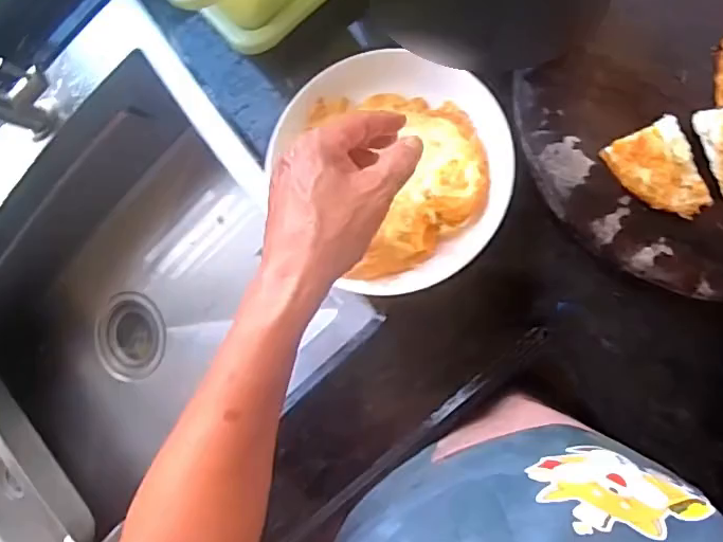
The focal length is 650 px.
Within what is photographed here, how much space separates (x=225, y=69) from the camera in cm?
58.5

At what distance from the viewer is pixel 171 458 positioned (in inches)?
14.33

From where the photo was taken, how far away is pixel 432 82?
53.2cm

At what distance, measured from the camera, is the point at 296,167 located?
389 millimetres

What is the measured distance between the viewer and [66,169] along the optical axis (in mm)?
693

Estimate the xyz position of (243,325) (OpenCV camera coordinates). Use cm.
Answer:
(-6.9, 3.0, 37.2)

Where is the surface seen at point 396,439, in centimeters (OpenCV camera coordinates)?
(2.7, 14.4, 54.8)

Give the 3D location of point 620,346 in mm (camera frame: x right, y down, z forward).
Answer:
(218, 63, 518)

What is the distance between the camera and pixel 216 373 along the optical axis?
37.3cm

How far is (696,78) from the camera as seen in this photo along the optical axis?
0.459m

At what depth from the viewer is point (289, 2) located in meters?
0.528

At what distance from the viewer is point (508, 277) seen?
0.542 meters
